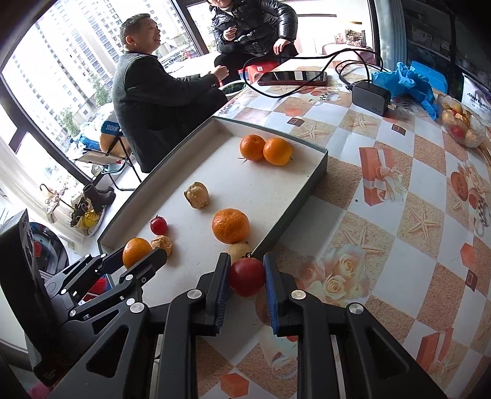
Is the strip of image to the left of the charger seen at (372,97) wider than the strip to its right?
yes
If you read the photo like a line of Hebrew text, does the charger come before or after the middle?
before
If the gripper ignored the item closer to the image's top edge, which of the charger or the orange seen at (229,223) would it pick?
the orange
